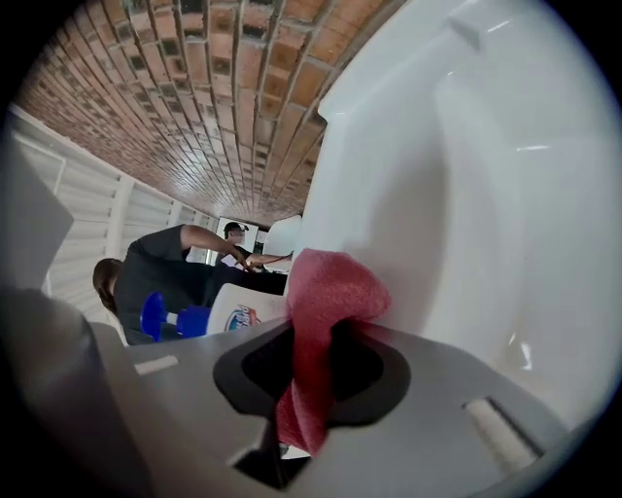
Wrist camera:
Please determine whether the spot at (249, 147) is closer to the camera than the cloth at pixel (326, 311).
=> No
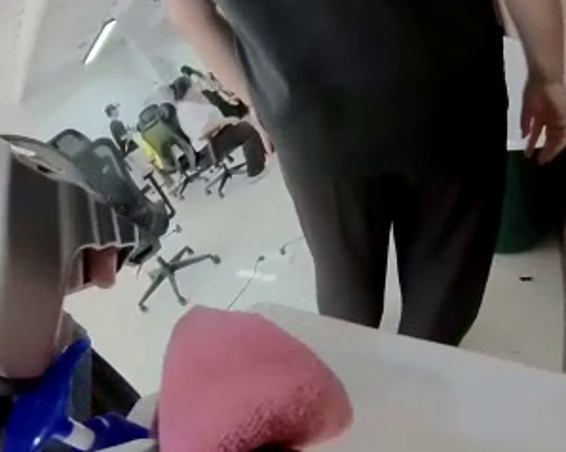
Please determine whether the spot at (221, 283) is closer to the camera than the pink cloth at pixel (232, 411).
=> No
